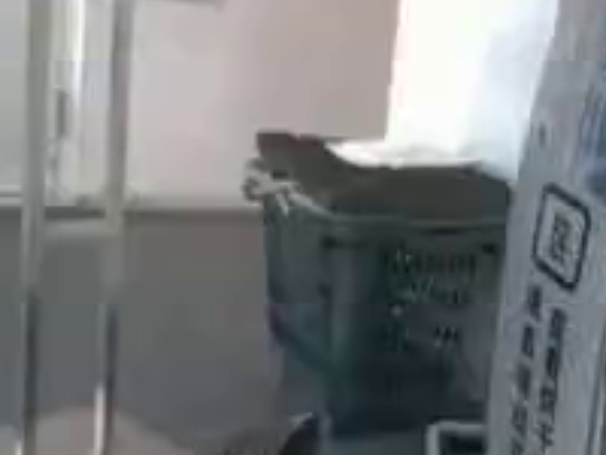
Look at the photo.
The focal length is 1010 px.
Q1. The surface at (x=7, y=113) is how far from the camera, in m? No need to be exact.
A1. 3.18 m

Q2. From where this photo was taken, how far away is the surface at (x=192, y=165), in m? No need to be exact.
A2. 3.34 m

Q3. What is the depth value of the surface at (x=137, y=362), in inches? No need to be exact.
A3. 77 in

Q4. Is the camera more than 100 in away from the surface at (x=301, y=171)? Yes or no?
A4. No

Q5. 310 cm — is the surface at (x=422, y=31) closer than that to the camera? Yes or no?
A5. Yes

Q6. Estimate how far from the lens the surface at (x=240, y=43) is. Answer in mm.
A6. 3285 mm

